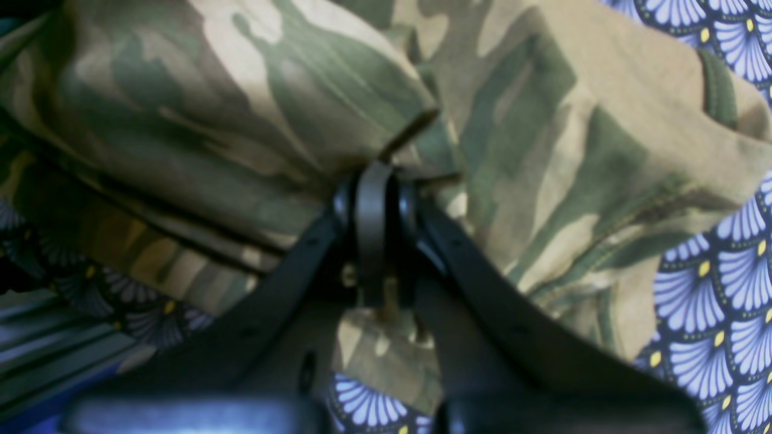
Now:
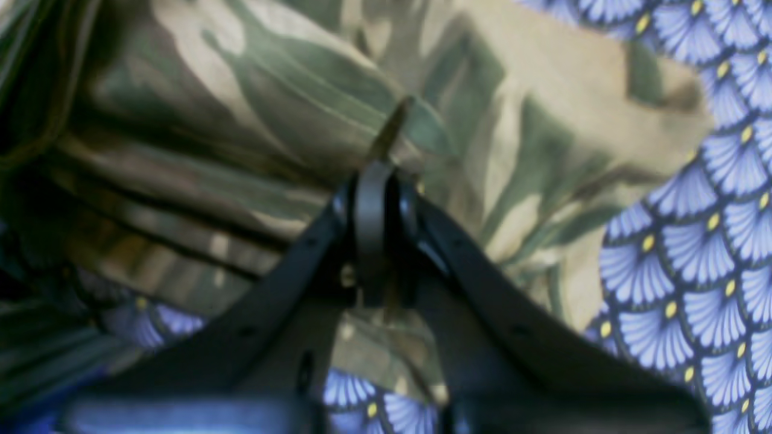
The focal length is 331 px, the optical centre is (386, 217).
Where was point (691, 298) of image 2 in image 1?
[737, 326]
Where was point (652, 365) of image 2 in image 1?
[696, 395]
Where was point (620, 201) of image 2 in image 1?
[690, 227]
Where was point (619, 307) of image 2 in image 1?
[670, 336]
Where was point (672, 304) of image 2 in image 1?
[721, 332]
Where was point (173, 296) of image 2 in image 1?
[203, 302]
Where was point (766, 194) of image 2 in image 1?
out of view
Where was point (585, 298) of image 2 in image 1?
[635, 324]
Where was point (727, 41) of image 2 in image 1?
out of view
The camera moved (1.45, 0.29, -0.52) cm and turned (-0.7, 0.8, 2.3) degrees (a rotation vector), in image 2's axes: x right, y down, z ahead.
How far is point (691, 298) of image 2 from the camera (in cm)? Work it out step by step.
Same point in image 1: (737, 326)
Lens distortion: too large to triangulate
Depth by eye ≈ 13.7 cm
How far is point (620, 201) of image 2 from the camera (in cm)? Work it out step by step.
Same point in image 1: (690, 227)
Lens distortion: small
Corrected for the turn = (690, 227) rotated by (0.7, -0.8, -2.3) degrees = (682, 211)
Parallax in x = 682 − 620 = 62 px
Pixels from centre = 682 − 386 = 296 px
Depth = (focal length × move right − pixels from centre × move ahead) ÷ parallax = (331 × 1.45 − 296 × (-0.52)) ÷ 62 = (479.95 − (-153.92)) ÷ 62 = 633.87 ÷ 62 = 10.2 cm
